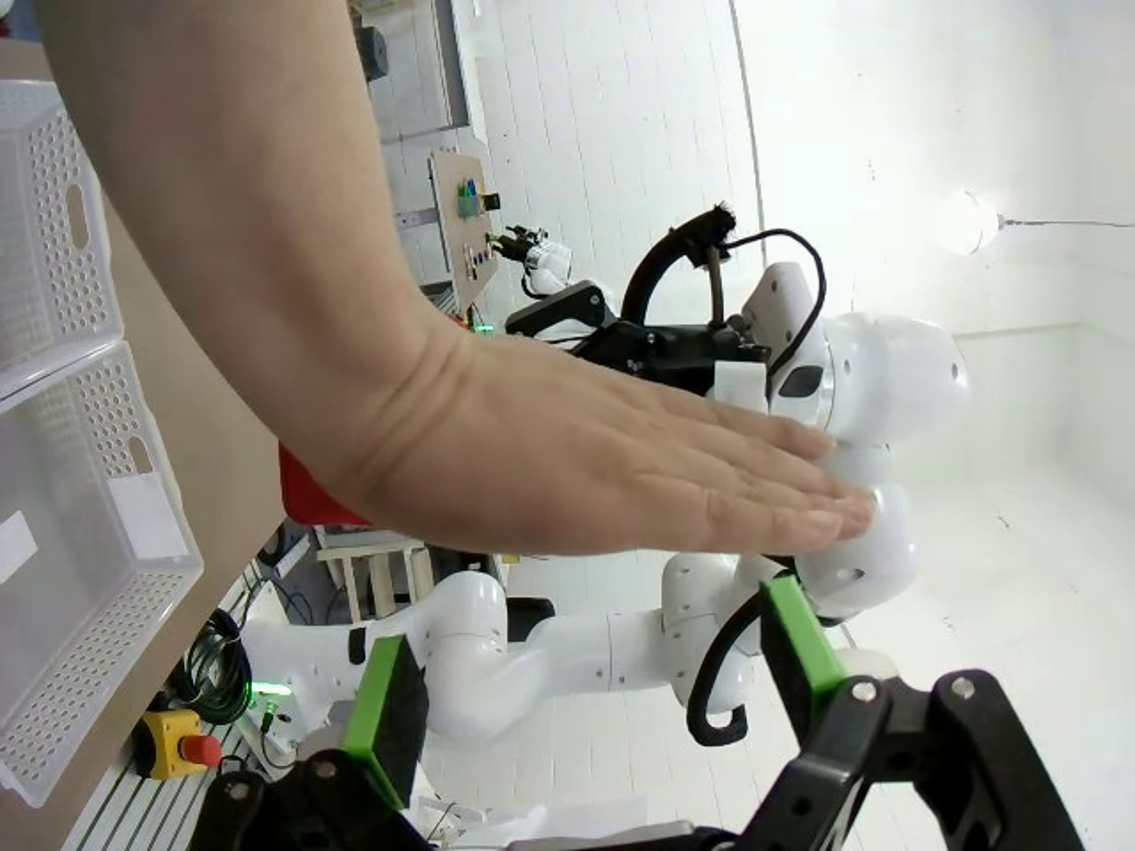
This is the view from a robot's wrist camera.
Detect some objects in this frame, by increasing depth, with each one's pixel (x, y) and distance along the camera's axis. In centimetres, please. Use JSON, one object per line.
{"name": "red plastic object", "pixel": [305, 502], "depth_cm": 28.3}
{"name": "white plastic basket", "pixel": [59, 305], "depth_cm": 39.5}
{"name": "white plastic basket", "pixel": [98, 548], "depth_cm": 43.9}
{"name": "red plastic object", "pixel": [204, 750], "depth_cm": 57.0}
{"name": "wooden stool", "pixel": [337, 550], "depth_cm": 265.6}

